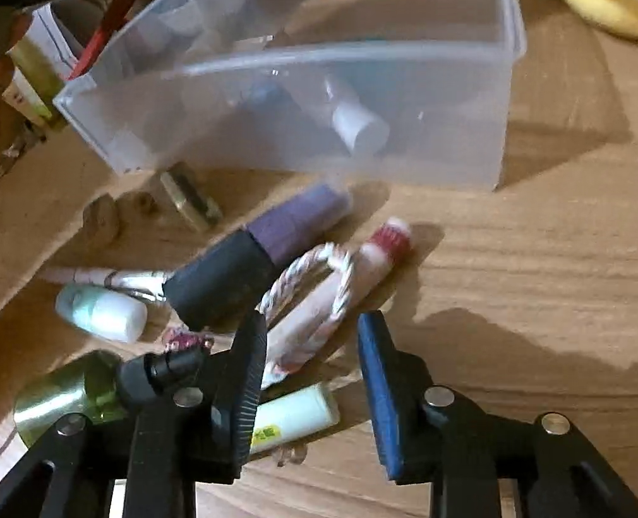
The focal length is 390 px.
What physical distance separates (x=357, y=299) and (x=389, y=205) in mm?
52

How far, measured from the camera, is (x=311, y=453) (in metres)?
0.127

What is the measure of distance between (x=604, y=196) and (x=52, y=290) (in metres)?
0.318

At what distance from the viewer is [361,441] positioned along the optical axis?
125 millimetres

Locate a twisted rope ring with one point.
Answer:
(316, 289)

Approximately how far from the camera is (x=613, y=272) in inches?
4.86

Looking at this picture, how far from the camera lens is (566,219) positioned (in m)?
0.142

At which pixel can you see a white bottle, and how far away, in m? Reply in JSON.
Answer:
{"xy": [357, 121], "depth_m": 0.150}

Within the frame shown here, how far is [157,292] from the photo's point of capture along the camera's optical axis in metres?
0.179

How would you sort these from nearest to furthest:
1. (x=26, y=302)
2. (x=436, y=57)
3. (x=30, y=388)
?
(x=436, y=57) < (x=30, y=388) < (x=26, y=302)

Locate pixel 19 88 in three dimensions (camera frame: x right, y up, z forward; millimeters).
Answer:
(-335, 183, 309)

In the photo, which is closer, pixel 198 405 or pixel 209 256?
pixel 198 405

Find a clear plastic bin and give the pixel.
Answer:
(502, 17)

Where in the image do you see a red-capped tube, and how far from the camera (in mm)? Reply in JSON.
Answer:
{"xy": [388, 244], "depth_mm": 148}

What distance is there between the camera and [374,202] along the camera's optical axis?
0.577 feet

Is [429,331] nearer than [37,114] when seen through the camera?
Yes

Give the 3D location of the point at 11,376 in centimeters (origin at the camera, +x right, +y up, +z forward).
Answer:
(-20.0, -8.3, 18.8)

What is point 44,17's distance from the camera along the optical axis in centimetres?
24.2

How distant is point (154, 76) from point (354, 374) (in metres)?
0.156

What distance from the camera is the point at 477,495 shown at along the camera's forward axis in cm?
5.3

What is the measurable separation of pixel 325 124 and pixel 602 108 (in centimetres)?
15.7
